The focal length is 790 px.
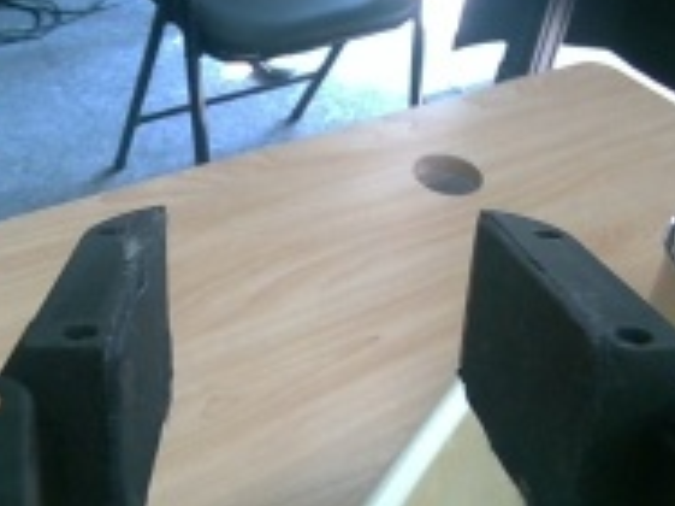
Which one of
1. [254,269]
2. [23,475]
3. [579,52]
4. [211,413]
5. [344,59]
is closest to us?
[23,475]

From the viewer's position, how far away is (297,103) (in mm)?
1665

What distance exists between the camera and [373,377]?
1.399 ft

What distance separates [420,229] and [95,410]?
0.459m

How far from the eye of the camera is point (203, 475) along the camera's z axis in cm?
36.9

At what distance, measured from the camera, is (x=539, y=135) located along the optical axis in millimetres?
628

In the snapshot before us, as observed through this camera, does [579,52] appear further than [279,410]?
Yes

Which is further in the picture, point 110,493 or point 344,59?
point 344,59

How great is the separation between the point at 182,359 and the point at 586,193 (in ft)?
1.047

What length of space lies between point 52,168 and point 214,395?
1234 millimetres

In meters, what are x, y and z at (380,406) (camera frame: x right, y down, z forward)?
(0.021, 0.080, 0.413)

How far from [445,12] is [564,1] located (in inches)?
20.01

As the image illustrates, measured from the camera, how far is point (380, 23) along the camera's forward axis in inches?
46.69

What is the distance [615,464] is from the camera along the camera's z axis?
8.1 cm

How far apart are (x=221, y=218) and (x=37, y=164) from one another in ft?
3.745

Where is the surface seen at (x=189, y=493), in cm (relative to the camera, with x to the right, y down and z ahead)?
(-7.0, 11.2, 36.0)

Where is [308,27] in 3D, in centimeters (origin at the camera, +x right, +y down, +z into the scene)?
(-4.4, -32.1, 111.6)

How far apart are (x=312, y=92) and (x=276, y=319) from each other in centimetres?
123.2

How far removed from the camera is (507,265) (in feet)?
0.322

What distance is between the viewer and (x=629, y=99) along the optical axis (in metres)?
0.688

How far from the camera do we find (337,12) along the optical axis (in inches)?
44.88

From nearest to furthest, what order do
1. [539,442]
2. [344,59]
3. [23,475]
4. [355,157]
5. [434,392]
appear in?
[23,475]
[539,442]
[434,392]
[355,157]
[344,59]
